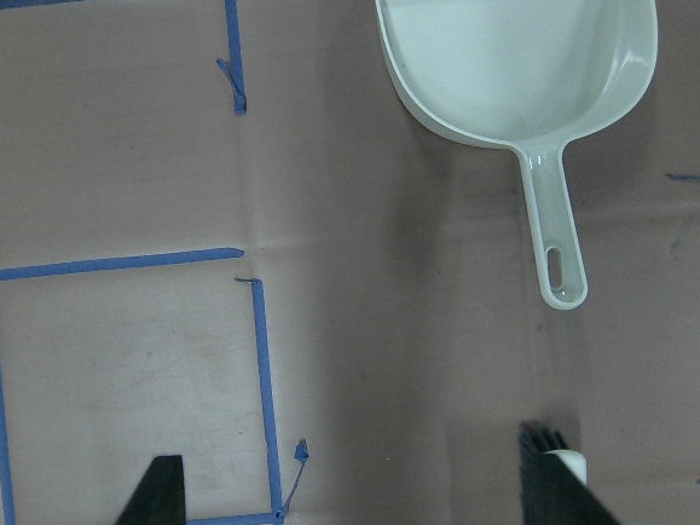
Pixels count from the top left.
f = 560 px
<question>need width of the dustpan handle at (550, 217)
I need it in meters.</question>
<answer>0.031 m</answer>
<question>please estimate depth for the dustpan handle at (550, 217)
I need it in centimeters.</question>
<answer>42.2 cm</answer>
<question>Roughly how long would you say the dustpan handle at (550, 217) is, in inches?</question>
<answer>4.9 in</answer>
